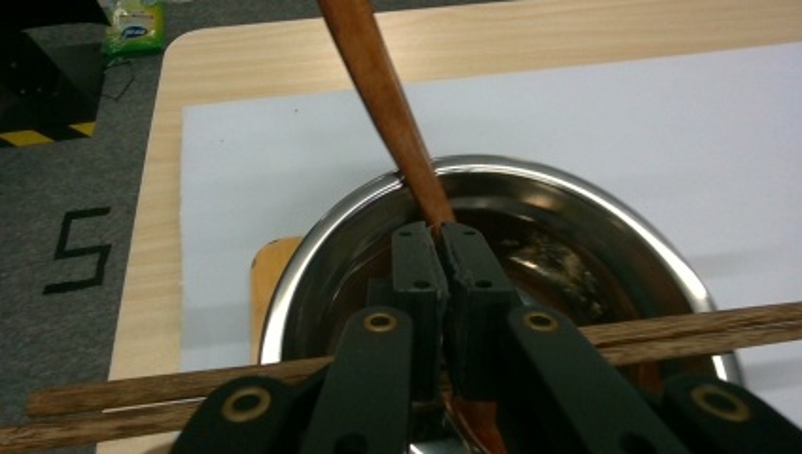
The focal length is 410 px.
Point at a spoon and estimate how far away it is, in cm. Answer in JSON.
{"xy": [388, 104], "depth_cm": 12.6}
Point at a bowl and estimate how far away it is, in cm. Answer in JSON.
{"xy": [606, 203], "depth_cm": 14.0}
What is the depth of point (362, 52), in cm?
12.0
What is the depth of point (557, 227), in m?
0.151
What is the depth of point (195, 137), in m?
0.216
